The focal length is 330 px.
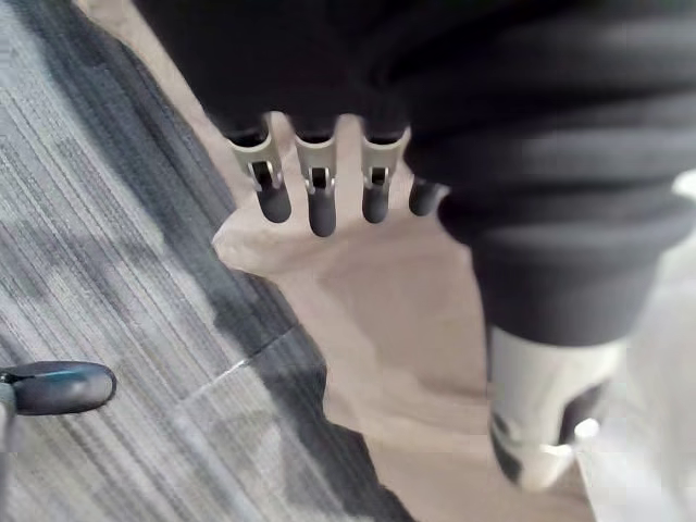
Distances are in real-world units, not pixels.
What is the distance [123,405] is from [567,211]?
0.625m

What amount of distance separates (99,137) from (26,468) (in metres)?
0.473

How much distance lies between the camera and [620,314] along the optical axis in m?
0.056

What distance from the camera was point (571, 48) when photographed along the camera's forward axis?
1.64 inches

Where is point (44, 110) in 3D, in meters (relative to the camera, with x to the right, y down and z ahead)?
(-0.446, -0.227, 0.464)

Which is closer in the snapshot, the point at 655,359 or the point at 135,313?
the point at 655,359

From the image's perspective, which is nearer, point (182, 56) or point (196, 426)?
point (182, 56)

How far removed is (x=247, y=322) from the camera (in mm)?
587

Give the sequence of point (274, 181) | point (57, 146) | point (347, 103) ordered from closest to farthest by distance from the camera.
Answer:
point (347, 103) → point (274, 181) → point (57, 146)

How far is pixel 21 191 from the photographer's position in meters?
0.447

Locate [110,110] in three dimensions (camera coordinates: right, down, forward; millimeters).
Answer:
(-377, -244, 502)

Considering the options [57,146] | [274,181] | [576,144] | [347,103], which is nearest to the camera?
[576,144]

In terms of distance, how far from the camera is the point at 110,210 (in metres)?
0.495

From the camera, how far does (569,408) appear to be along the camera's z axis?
6.2cm

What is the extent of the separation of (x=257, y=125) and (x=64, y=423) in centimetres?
59.0

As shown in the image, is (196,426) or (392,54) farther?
(196,426)

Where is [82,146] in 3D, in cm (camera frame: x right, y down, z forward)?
(-40.4, -18.2, 48.2)

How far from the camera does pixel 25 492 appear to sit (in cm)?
43.1

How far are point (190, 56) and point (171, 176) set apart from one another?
551 millimetres

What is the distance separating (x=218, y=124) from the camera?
3.57 inches

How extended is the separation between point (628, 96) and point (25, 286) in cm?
63.4

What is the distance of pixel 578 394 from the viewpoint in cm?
6.0

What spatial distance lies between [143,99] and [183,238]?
226mm
